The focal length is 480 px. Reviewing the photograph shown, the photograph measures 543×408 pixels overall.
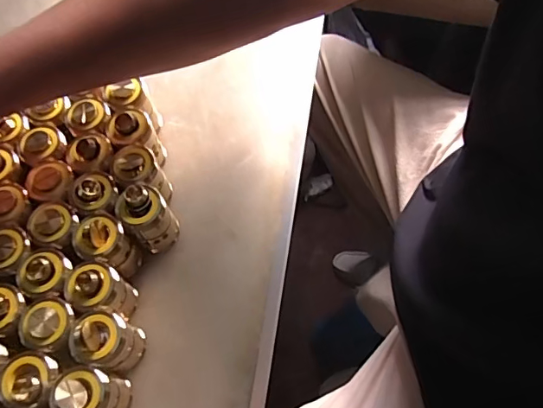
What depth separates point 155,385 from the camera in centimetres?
38.8

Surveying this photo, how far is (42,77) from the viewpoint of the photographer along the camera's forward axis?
330 mm

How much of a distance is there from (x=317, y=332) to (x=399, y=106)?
1.931ft

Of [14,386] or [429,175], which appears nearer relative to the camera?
[14,386]

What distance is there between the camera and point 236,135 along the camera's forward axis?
0.481 m

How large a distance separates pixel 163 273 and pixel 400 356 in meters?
0.314

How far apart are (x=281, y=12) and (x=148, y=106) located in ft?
0.507

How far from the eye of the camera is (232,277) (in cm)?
42.2

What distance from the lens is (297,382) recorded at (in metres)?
0.978

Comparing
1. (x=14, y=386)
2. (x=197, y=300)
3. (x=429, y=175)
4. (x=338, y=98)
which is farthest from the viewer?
(x=338, y=98)

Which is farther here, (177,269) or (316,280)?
(316,280)

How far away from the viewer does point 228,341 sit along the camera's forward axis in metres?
0.401

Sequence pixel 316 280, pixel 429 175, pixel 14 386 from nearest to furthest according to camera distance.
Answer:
pixel 14 386
pixel 429 175
pixel 316 280

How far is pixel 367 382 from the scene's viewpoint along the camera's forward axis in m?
0.559

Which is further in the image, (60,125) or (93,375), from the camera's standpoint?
(60,125)

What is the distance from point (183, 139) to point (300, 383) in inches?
26.44

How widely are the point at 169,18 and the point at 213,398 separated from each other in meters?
0.290

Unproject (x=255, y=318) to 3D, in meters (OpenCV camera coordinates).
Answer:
(-0.014, 0.097, 0.408)

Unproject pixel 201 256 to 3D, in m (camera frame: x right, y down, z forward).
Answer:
(-0.063, 0.047, 0.429)

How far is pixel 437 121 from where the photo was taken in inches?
24.11

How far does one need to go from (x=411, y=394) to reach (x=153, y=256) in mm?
324

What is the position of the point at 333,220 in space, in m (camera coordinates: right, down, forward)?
(0.155, 0.042, 1.209)

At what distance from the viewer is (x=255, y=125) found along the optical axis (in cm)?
49.2
